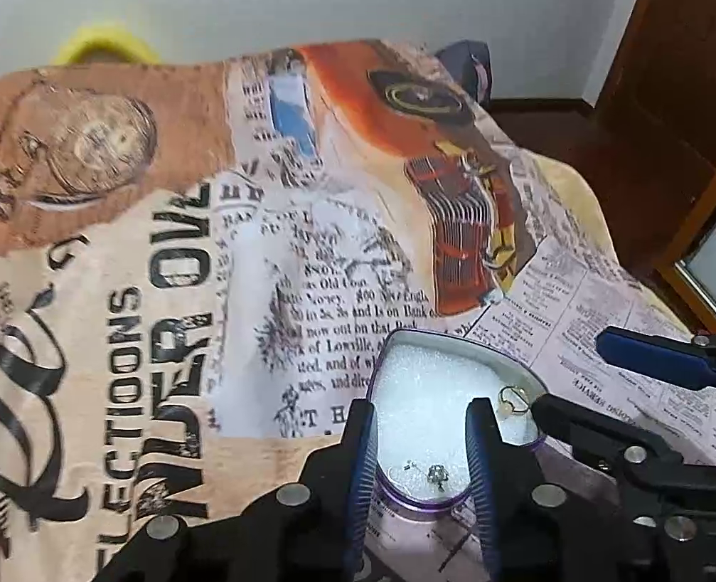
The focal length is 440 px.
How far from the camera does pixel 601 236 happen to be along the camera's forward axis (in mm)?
460

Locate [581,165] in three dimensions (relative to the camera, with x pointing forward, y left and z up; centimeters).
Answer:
(155.1, -89.0, 52.0)

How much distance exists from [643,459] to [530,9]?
1776 millimetres

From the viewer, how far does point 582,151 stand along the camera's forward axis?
1.632 m

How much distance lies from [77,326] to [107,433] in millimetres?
72

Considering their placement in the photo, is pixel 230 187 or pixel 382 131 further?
pixel 382 131

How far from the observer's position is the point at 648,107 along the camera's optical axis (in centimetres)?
148.5

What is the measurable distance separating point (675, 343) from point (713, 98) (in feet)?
5.857

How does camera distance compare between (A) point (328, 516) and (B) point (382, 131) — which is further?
(B) point (382, 131)

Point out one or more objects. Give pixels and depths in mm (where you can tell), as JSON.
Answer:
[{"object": "heart-shaped purple tin", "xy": [423, 510], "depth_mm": 180}, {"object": "gold ring", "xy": [513, 400]}, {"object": "small dark earring", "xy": [437, 474], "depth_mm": 189}]

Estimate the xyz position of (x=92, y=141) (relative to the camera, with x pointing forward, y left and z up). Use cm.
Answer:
(38.4, 28.8, 15.6)

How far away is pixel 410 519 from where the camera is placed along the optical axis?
0.198 meters

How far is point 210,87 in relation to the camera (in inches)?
22.24

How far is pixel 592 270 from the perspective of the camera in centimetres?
32.9

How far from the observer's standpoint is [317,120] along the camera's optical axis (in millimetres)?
508

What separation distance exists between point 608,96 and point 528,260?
6.315ft

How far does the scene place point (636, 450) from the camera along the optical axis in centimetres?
11.1
